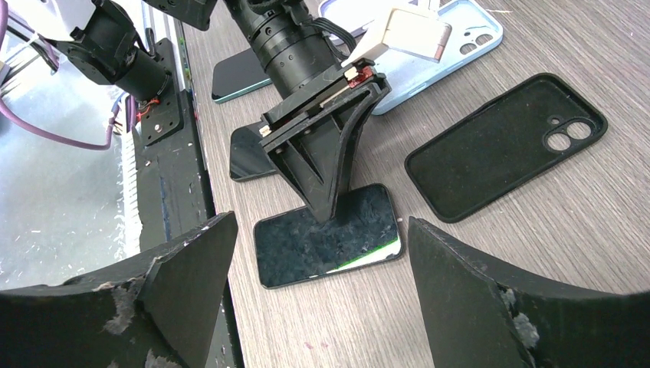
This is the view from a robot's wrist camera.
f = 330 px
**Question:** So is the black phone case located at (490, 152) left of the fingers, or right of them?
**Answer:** I'm going with right.

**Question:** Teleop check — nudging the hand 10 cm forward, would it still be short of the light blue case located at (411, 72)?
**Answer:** Yep

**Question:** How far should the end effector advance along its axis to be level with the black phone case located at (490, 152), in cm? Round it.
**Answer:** Around 12 cm forward.

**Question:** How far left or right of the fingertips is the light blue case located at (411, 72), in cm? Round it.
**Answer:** Best guess: 9 cm right.

